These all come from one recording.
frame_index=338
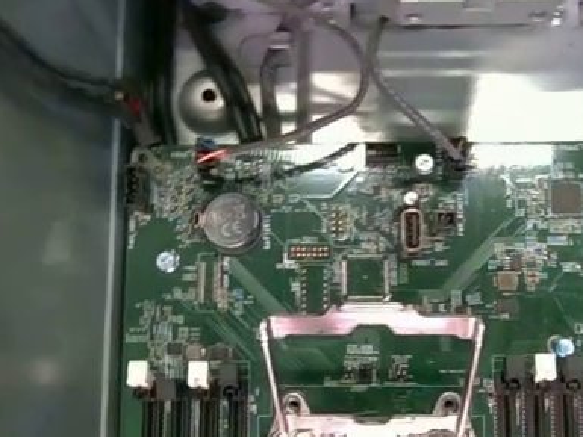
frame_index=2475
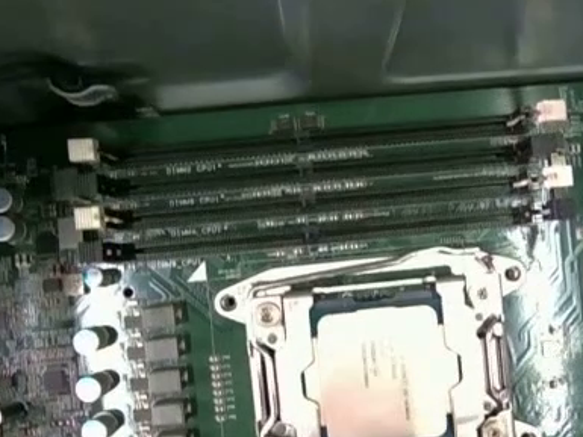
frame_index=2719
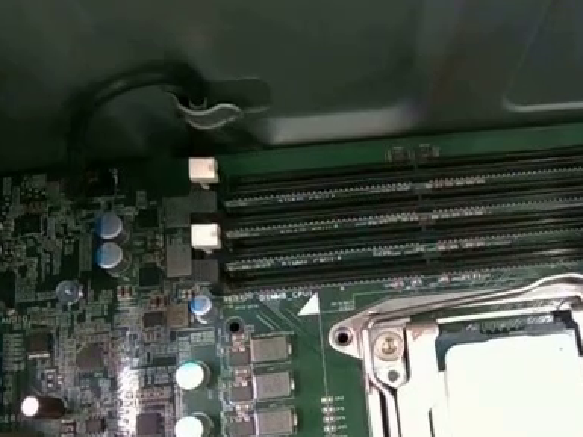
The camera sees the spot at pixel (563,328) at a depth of 165 millimetres.
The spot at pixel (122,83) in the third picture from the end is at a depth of 203 millimetres.
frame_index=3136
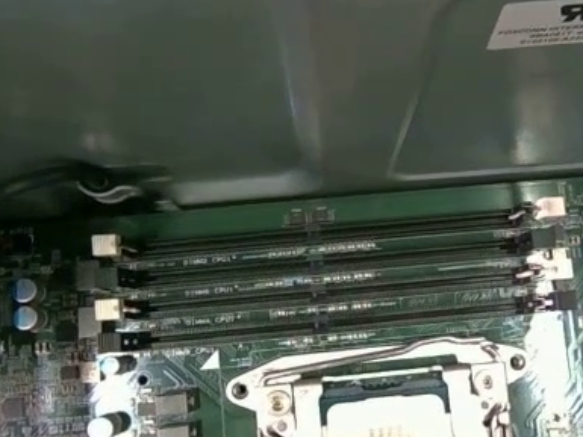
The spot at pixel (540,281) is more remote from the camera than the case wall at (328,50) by 75 millimetres.
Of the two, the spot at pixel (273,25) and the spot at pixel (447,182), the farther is the spot at pixel (447,182).
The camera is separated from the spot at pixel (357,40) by 110 millimetres.
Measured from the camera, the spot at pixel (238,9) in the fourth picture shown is 101 millimetres away.
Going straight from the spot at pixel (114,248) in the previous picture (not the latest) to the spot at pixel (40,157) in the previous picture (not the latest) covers 40 millimetres.
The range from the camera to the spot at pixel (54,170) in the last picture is 173 millimetres.
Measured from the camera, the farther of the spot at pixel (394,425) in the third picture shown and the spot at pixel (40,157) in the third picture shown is the spot at pixel (40,157) in the third picture shown.
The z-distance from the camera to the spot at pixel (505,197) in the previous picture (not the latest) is 183 millimetres.
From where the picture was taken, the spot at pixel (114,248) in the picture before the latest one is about 183 millimetres away.
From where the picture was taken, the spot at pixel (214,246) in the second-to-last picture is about 170 millimetres away.
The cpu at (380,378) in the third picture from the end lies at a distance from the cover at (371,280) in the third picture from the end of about 31 millimetres.
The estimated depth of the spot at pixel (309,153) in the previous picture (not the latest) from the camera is 196 millimetres.
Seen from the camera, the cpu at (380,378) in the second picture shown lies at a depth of 185 millimetres.
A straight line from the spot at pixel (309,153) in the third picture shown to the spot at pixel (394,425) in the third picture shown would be 88 millimetres long.
